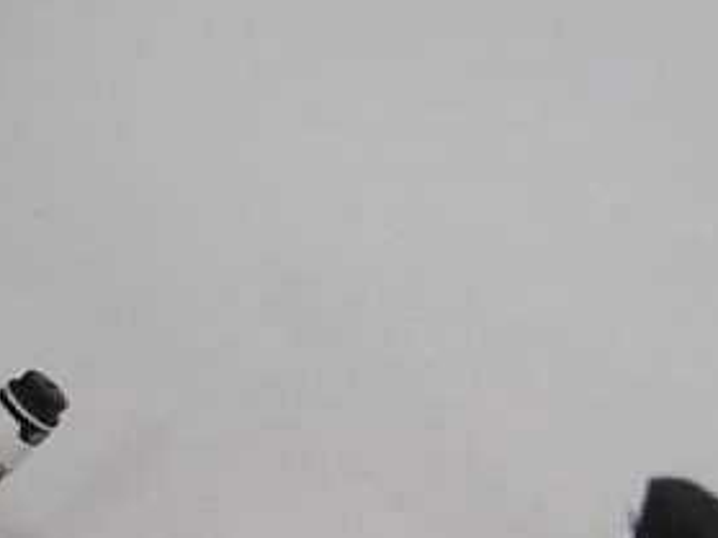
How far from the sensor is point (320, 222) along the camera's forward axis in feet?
1.25

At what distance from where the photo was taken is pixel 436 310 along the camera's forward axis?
0.35m

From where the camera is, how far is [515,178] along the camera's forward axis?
1.205ft

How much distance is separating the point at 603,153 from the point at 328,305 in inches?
3.51

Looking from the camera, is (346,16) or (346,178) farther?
(346,16)

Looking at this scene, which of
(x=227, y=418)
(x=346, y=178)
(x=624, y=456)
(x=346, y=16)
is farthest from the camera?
(x=346, y=16)

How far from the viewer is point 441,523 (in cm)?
31.7

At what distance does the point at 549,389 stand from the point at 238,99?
159 mm

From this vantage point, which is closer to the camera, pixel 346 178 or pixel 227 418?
pixel 227 418

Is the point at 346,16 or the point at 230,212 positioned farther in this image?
the point at 346,16

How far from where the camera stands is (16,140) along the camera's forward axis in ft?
1.48

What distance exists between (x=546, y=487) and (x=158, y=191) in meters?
0.17

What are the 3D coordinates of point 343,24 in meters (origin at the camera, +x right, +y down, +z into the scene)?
(-0.005, -0.083, 0.426)

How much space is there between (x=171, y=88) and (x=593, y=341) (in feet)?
0.61

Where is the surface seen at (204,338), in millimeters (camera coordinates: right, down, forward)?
(-46, 21, 373)

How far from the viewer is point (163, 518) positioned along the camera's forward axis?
0.34 meters

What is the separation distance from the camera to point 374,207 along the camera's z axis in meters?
0.38

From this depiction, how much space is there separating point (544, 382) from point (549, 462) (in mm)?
22

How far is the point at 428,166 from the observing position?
38.1cm

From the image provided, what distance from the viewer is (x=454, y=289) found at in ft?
1.16

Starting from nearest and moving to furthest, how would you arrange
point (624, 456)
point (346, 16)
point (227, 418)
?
point (624, 456) → point (227, 418) → point (346, 16)

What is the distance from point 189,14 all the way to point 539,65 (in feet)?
0.46

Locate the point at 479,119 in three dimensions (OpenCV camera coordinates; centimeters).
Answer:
(3.6, -4.5, 38.4)
